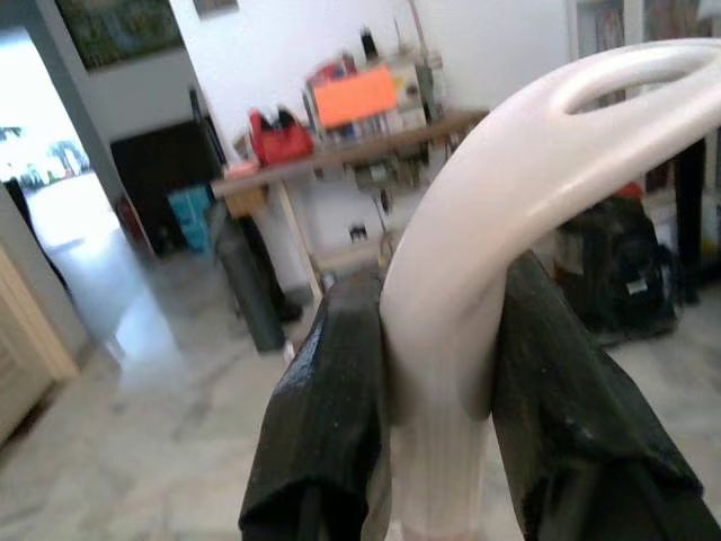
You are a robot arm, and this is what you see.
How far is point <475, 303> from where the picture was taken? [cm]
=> Roughly 6.4 centimeters.
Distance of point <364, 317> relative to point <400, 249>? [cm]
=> ~1.2 centimeters
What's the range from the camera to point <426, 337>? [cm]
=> I'd estimate 6.7 centimeters.
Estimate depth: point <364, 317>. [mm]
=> Its depth is about 70 millimeters.
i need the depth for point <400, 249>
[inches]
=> Close to 2.8 inches.
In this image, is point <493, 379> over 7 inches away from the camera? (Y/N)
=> N
